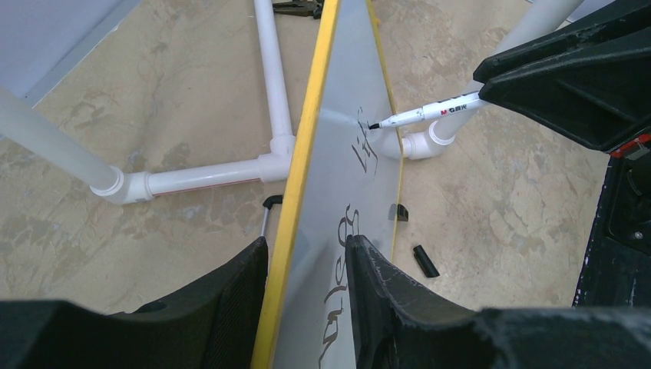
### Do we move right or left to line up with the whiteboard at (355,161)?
right

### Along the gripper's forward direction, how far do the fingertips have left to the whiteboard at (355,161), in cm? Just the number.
6

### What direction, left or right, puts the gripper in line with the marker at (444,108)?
right

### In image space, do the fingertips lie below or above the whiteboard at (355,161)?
below

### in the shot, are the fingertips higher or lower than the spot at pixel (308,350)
higher

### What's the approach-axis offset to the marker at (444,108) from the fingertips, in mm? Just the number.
86

